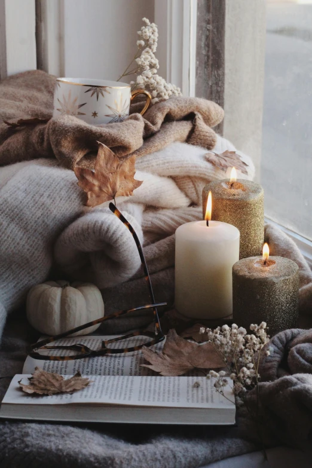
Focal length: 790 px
Find the true width of the short gold glitter candle at pixel <266, 292>. Measure in cm. Roughly is fine. Digits only.
6
Can I get the width of the white pillar candle at pixel <205, 269>, in cm? Roughly is fine. Digits only.
6
I need the length of the white ceramic mug. Measure in cm. Roughly is fine. Digits only.
10
Work out how long the book page at pixel <134, 392> is. Measure in cm. Roughly is fine. Digits only.
19
The book page at pixel <134, 392> and the white ceramic mug at pixel <95, 99>: distance, in cm? Roughly is fine. Digits only.
34
Which has the larger depth value, the book page at pixel <134, 392> or the white pillar candle at pixel <205, 269>?
white pillar candle
